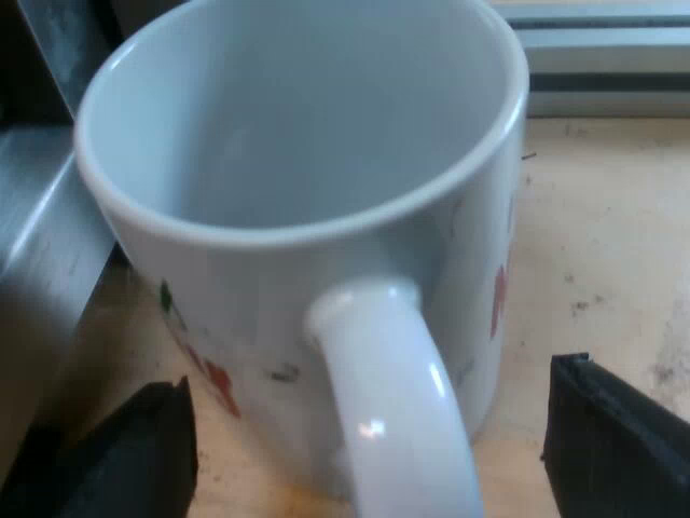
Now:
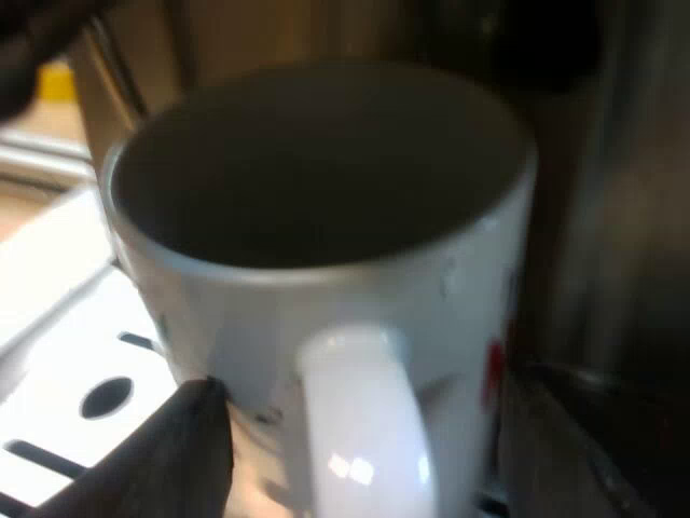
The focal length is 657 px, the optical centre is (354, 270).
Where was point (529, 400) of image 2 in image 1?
on the gripper
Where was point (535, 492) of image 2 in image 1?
on the gripper
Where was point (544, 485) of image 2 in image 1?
on the gripper
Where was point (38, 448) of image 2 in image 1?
out of view
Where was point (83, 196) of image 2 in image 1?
out of view
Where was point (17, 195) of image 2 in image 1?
out of view
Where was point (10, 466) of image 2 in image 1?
out of view
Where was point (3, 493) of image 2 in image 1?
out of view
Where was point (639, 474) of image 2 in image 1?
on the gripper
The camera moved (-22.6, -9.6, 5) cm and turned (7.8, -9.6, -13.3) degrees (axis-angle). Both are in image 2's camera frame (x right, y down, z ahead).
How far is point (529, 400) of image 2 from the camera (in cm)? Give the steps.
In image 1: it moves with the camera, so can't triangulate
Estimated depth ≈ 10.1 cm
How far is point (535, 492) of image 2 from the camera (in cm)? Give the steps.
In image 1: it moves with the camera, so can't triangulate
Estimated depth ≈ 10.0 cm
